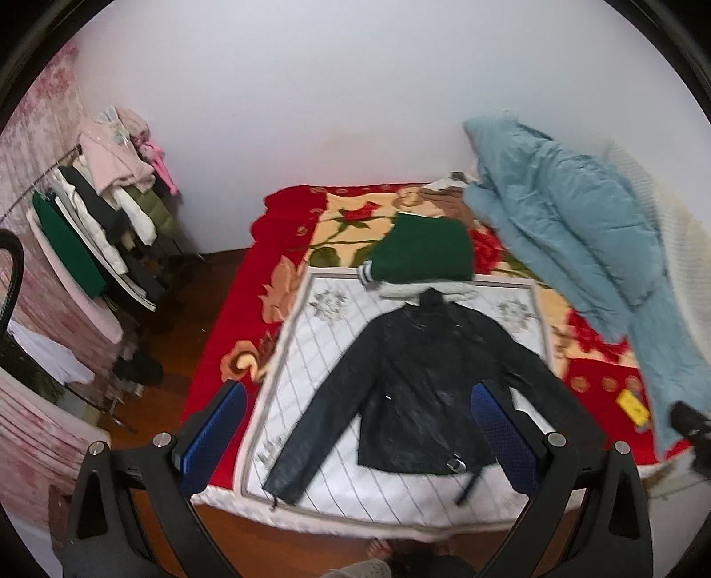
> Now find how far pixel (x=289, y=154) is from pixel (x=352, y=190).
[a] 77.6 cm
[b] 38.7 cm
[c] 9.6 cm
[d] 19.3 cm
[b] 38.7 cm
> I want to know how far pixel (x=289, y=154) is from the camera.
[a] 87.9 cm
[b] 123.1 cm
[b] 123.1 cm
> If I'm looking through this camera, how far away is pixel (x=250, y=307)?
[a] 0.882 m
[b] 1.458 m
[a] 0.882 m
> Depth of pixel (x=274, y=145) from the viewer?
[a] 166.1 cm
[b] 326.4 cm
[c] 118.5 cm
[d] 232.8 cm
[c] 118.5 cm
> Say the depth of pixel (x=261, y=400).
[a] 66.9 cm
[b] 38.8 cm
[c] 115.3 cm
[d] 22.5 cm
[a] 66.9 cm
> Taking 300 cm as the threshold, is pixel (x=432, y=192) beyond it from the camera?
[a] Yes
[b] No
[b] No
